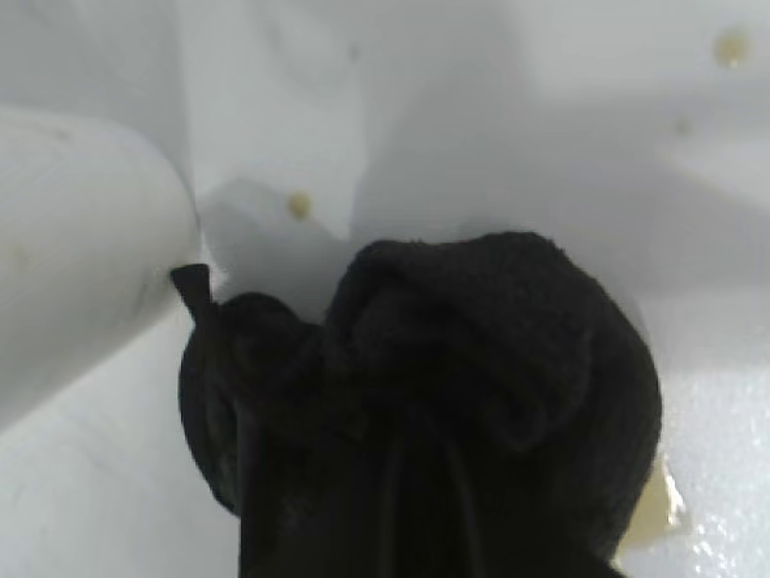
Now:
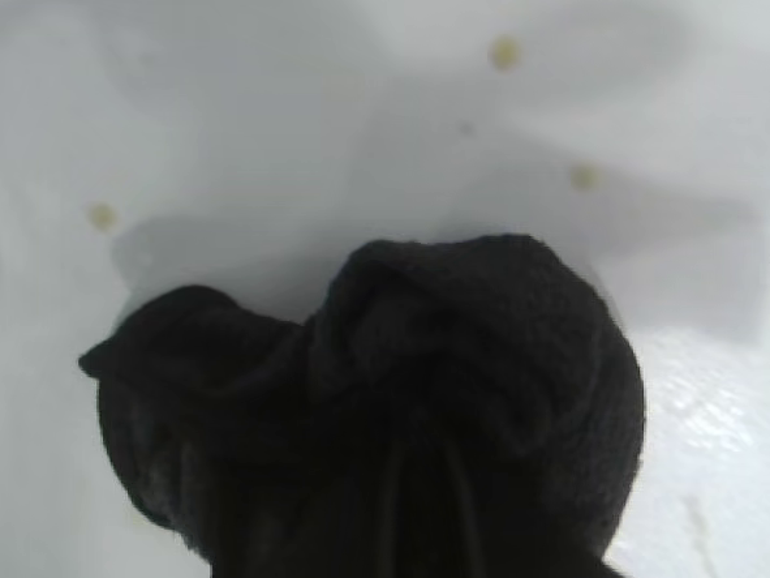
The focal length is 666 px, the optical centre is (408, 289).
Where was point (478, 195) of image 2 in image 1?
[684, 196]
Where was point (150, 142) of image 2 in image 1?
[352, 131]
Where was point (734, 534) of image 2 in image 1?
out of view
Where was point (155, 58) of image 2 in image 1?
[366, 49]
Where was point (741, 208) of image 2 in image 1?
out of view
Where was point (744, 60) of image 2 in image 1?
out of view
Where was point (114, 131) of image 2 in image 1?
[320, 118]
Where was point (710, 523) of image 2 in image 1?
out of view
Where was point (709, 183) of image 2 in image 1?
out of view
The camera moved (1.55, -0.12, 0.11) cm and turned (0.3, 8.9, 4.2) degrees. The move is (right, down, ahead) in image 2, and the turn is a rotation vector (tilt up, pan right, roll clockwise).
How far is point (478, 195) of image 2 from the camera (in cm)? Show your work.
Same point in image 1: (684, 196)
Lens distortion: small
Corrected for the turn = (684, 196) rotated by (-0.3, -8.9, -4.2) degrees = (562, 189)
Shift in x = 562 - 478 = 84 px
Pixels from centre = 562 - 408 = 154 px
Depth = (focal length * move right - pixels from centre * move ahead) / shift = (666 * 1.55 - 154 * 0.11) / 84 = (1032.3 - 16.94) / 84 = 1015.36 / 84 = 12.1 cm
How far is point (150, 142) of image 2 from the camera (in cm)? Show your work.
Same point in image 1: (352, 131)
Lens distortion: small
Corrected for the turn = (352, 131) rotated by (-0.3, -8.9, -4.2) degrees = (234, 139)
Shift in x = 234 - 150 = 84 px
Pixels from centre = 234 - 408 = -174 px
Depth = (focal length * move right - pixels from centre * move ahead) / shift = (666 * 1.55 - (-174) * 0.11) / 84 = (1032.3 - (-19.14)) / 84 = 1051.44 / 84 = 12.5 cm
